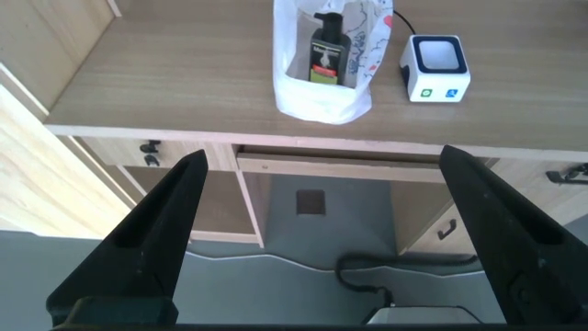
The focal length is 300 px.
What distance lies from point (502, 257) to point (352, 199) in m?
1.190

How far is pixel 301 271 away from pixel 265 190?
321 mm

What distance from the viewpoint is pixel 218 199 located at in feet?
3.668

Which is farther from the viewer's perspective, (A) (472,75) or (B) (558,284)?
(A) (472,75)

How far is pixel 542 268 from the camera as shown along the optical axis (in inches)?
2.89

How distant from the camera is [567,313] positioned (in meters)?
0.069

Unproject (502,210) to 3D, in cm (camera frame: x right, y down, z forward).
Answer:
(6.3, 1.1, 9.1)

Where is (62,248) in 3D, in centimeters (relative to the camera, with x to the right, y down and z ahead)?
(-87.7, 29.0, 116.4)

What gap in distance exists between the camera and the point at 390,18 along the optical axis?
1.739ft

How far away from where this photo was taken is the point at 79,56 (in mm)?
610

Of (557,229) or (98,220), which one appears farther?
(98,220)

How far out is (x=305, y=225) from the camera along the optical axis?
1199 millimetres

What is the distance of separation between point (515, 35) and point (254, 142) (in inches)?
25.39

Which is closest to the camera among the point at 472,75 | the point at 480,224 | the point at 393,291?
the point at 480,224

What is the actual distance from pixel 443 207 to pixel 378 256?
0.439 metres

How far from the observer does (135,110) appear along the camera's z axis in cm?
54.6

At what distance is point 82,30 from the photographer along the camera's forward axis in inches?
24.07

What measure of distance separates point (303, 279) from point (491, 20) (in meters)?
0.937

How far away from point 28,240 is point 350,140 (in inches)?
52.92

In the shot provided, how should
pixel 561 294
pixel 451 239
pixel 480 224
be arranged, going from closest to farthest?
1. pixel 561 294
2. pixel 480 224
3. pixel 451 239

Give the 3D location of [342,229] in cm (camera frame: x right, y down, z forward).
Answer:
(19.2, 22.1, 119.2)

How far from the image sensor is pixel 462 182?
110 mm

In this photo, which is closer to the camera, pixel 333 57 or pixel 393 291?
pixel 333 57
